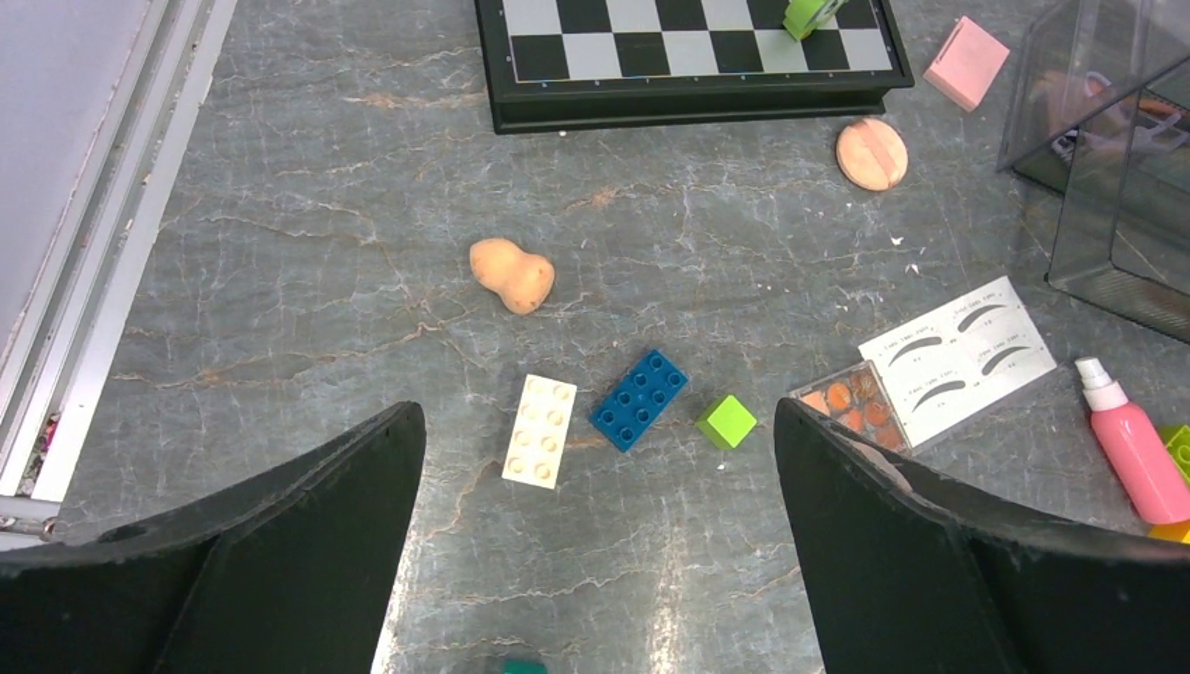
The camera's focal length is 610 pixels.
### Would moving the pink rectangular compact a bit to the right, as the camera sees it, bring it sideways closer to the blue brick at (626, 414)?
No.

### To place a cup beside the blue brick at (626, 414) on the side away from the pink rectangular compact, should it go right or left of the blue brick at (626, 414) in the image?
Left.

